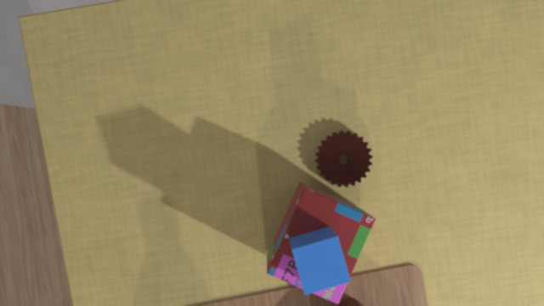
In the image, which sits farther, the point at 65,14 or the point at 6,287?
the point at 6,287

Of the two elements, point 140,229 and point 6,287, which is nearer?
point 140,229

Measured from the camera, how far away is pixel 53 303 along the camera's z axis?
0.942 m

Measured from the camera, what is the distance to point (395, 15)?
0.410m

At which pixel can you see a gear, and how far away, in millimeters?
(354,161), 402 millimeters

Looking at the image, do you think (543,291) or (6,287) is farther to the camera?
(6,287)

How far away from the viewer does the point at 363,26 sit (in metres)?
0.409

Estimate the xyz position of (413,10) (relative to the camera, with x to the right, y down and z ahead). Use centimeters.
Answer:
(13.6, -13.7, 41.0)

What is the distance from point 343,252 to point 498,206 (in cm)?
17.4

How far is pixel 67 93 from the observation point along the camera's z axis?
406 mm

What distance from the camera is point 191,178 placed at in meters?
0.411

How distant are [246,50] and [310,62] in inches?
2.44

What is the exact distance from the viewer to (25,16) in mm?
404

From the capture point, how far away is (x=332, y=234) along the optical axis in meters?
0.331

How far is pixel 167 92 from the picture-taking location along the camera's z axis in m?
0.408

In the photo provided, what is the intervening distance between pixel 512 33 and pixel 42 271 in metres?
0.962

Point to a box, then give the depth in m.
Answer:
(312, 218), 0.357 m

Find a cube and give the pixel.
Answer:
(320, 260)

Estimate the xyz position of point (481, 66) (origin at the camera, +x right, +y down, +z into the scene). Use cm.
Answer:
(20.2, -8.3, 41.3)

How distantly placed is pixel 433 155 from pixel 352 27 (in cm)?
14.6
